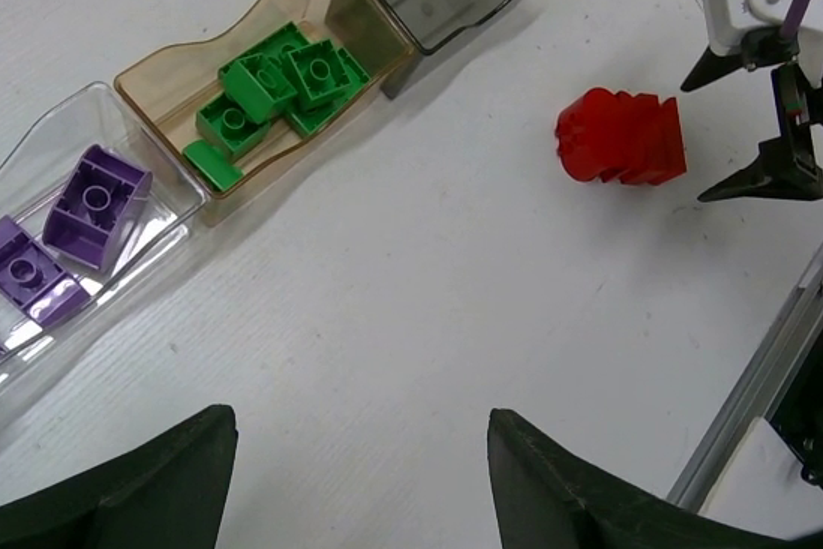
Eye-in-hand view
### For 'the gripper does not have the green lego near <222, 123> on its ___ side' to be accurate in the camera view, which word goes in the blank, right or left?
right

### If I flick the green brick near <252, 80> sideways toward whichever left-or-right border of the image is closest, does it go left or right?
left

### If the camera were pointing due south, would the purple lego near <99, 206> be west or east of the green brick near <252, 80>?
east

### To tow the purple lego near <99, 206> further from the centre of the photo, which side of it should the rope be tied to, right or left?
left

